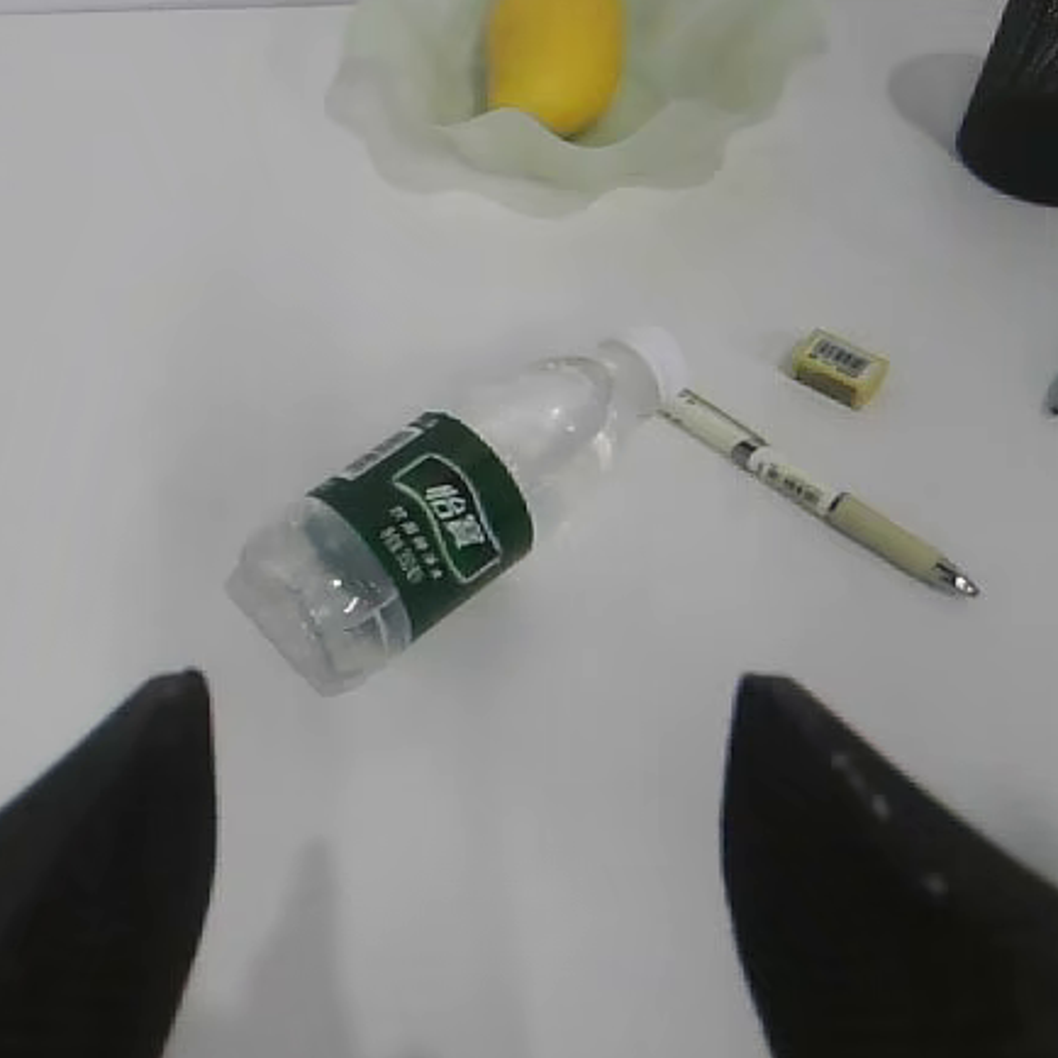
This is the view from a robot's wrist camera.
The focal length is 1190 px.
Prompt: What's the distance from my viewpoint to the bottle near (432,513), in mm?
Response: 369

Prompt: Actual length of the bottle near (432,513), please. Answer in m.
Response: 0.173

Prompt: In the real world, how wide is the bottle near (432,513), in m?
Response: 0.055

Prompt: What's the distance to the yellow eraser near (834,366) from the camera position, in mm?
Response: 466

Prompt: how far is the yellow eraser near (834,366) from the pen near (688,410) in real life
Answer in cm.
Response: 6.0

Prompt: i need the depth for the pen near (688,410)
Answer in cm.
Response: 46.0

